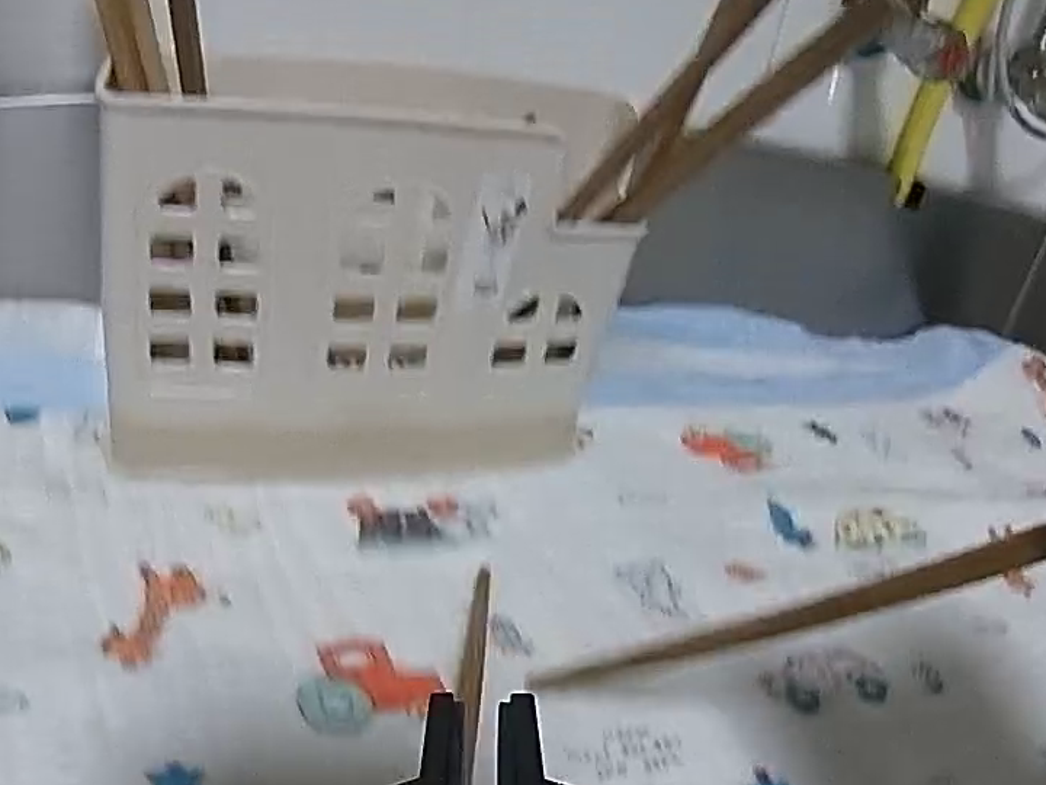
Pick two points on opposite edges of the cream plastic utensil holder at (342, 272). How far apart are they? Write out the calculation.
Physical size ≈ 15.5 cm
Edges: (371, 64), (371, 476)
Apparent size = 476 - 64 = 412 px
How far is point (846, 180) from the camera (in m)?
0.482
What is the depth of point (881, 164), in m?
0.511
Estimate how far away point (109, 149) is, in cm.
23.8
